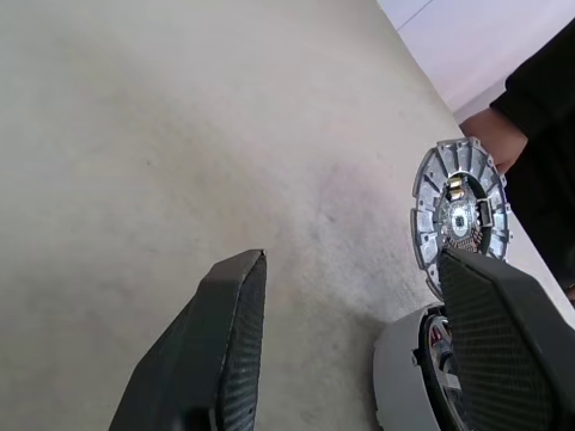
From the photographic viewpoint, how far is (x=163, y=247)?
0.162 meters

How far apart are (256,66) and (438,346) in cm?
19.1

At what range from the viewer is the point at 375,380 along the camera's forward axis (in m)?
0.198

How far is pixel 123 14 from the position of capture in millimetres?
219

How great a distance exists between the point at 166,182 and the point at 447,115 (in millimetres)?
543

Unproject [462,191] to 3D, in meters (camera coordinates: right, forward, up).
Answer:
(0.092, 0.244, 0.013)

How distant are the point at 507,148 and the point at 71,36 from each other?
2.420 feet

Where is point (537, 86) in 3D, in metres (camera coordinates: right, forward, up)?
(0.383, 0.703, 0.198)

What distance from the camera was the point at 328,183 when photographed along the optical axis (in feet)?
0.893

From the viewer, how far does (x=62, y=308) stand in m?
0.126

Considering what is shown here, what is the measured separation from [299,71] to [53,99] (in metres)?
0.202

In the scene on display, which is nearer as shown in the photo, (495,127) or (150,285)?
(150,285)

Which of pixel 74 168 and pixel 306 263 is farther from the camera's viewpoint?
pixel 306 263

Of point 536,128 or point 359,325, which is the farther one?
point 536,128

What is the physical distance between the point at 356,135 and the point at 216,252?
7.73 inches

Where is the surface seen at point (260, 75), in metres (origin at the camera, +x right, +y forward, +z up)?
(-0.016, 0.284, 0.084)

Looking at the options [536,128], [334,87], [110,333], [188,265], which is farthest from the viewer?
[536,128]

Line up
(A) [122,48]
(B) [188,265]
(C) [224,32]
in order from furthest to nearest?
(C) [224,32]
(A) [122,48]
(B) [188,265]

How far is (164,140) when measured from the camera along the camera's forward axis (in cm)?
19.1

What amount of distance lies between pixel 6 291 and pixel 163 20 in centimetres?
16.9

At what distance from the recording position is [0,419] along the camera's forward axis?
103 millimetres

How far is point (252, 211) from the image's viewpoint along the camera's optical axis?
8.16 inches

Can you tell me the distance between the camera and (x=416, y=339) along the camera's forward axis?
0.643 feet
